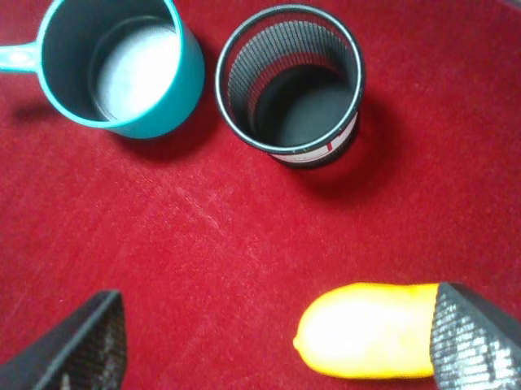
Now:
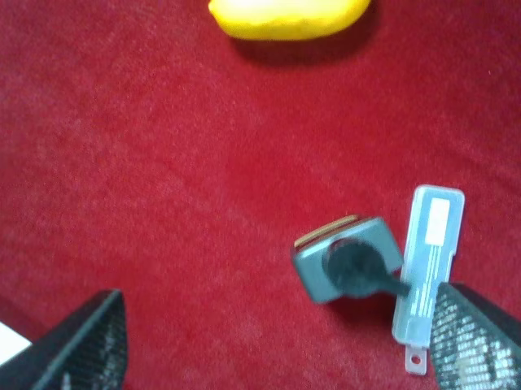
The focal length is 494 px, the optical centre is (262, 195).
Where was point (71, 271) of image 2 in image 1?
out of view
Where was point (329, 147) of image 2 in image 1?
out of view
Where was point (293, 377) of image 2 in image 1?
out of view
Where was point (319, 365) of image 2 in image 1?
out of view
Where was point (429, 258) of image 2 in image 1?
out of view
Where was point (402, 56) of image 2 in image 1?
out of view
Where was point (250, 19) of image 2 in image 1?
[345, 373]
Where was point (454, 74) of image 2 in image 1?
out of view
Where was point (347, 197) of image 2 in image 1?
out of view
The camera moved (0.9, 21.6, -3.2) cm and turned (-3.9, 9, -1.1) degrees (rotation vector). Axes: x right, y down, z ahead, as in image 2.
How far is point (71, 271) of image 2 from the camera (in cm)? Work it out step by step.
In image 1: out of view, so can't triangulate
Depth ≈ 41.3 cm
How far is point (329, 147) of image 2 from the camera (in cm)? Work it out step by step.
In image 1: out of view, so can't triangulate
Depth ≈ 40.4 cm
